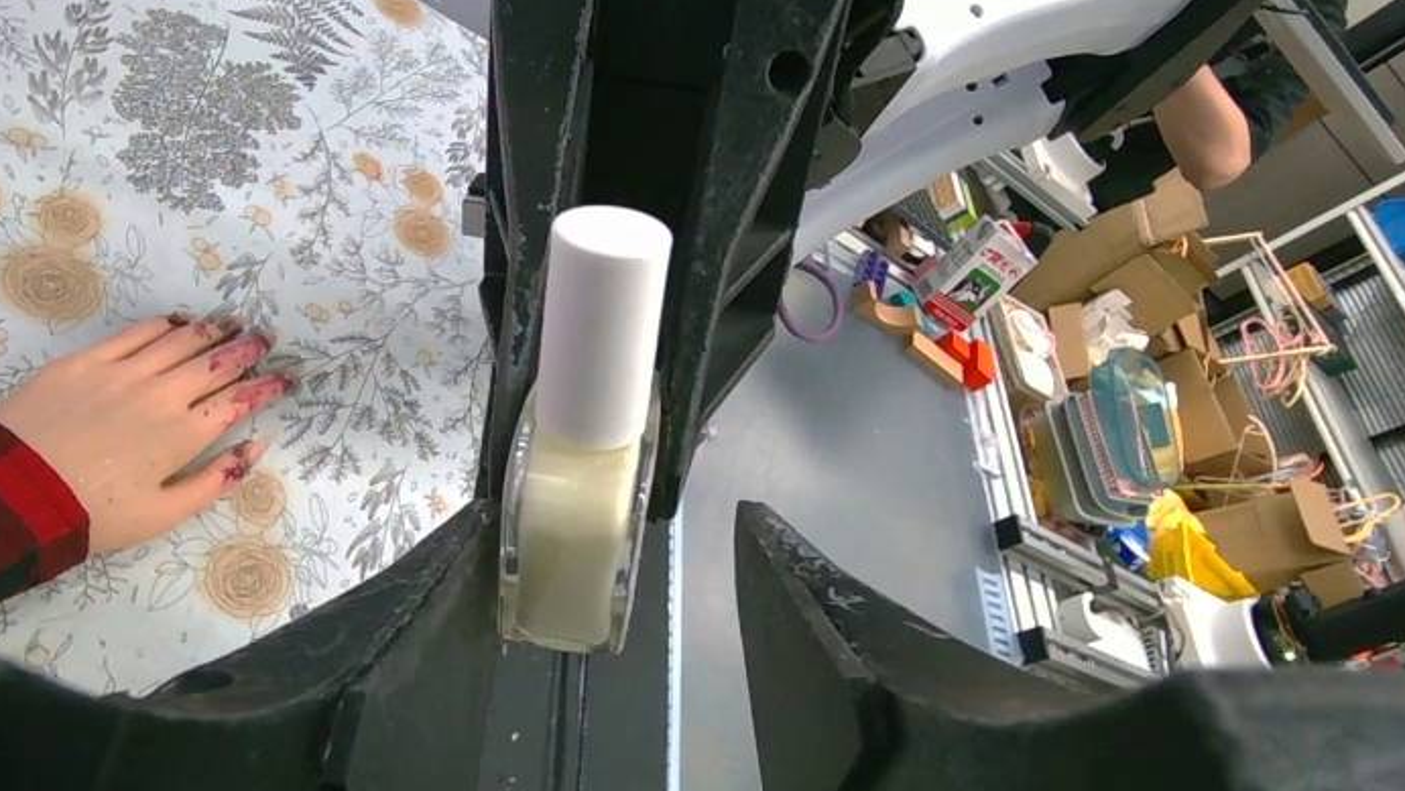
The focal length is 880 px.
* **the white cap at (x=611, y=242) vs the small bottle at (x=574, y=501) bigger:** the small bottle
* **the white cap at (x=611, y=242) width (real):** 1.5 cm
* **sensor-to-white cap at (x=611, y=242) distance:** 10.9 cm
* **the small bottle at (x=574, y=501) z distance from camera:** 12.0 cm
